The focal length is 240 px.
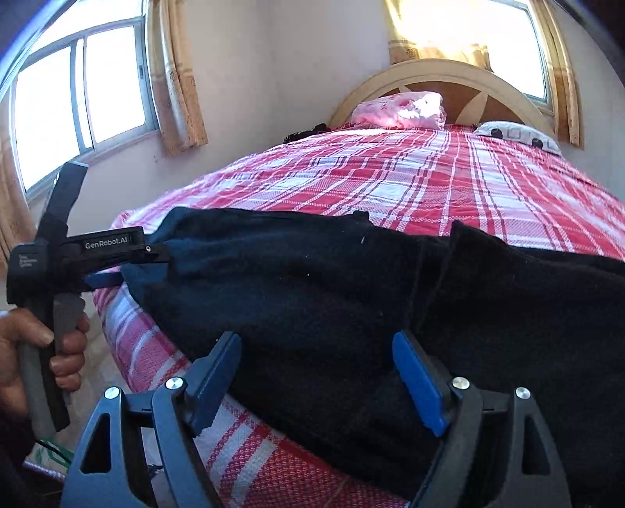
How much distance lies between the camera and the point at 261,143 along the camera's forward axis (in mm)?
1797

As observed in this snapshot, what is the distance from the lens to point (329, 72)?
148.2 centimetres

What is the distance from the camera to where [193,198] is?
0.416 metres

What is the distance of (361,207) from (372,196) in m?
0.042

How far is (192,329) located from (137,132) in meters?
1.582

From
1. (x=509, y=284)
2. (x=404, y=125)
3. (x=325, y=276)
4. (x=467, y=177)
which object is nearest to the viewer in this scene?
(x=509, y=284)

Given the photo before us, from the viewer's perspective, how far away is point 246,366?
112 mm

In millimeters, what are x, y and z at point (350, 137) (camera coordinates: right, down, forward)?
(147, -543, 886)

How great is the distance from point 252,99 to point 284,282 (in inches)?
80.91

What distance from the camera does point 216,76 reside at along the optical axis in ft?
4.055

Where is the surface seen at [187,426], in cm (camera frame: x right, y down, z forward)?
(-3.8, 4.7, 5.3)

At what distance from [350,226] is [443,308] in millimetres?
95

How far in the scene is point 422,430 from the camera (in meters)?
0.070

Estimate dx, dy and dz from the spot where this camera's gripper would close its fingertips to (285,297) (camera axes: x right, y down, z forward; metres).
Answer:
(-0.018, -0.019, 0.012)

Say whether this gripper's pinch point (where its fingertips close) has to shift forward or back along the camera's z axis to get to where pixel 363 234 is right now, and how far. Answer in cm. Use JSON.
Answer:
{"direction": "forward", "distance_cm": 3.5}

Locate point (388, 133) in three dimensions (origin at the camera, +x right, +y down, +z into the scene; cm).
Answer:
(33.3, -61.1, 92.8)

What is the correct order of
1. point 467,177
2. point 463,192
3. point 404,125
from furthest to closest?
point 404,125 > point 467,177 > point 463,192

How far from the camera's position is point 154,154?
1.105 m

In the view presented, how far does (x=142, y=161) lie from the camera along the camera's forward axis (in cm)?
105.6

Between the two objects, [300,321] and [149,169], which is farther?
[149,169]

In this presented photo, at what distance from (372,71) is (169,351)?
204.4 cm

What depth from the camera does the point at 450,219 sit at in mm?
203

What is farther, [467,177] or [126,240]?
[467,177]

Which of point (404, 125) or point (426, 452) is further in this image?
point (404, 125)

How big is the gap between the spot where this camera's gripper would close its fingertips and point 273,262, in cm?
6.2

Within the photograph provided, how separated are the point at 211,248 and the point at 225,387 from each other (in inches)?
5.60

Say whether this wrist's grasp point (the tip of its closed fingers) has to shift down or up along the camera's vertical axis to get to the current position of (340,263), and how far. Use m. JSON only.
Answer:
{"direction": "up", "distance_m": 0.039}
